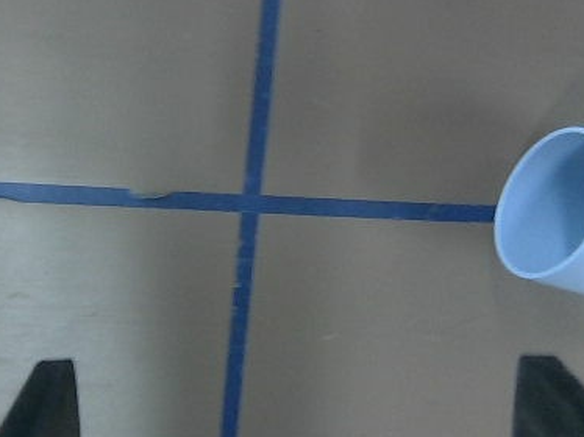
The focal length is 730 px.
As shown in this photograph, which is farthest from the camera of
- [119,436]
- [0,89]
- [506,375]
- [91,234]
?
[506,375]

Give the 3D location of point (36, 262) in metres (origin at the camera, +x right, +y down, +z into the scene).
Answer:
(-0.133, 0.023, 0.375)

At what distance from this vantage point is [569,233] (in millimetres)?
397

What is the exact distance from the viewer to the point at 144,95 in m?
0.366

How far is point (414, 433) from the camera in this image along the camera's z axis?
43.2 cm

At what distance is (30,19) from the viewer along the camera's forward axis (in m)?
0.349

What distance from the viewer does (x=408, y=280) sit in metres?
0.411

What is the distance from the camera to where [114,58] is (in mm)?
360

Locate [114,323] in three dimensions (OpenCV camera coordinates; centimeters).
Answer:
(-9.5, 5.7, 38.8)

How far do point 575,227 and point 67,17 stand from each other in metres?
0.284

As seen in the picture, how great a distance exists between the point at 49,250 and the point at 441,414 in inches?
9.47

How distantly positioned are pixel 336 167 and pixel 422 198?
0.051 m

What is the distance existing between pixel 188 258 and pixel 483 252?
164mm

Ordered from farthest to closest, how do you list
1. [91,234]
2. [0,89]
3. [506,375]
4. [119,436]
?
[506,375], [119,436], [91,234], [0,89]

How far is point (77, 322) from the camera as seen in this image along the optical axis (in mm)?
385

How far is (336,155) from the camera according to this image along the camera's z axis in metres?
0.389

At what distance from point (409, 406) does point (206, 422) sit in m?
0.117

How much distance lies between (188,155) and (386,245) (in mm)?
119

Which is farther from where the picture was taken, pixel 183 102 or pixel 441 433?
pixel 441 433

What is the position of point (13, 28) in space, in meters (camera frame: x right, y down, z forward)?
(-0.137, -0.093, 0.349)

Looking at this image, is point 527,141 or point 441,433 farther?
point 441,433

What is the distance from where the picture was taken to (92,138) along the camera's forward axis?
366mm

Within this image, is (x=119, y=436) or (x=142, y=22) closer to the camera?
(x=142, y=22)
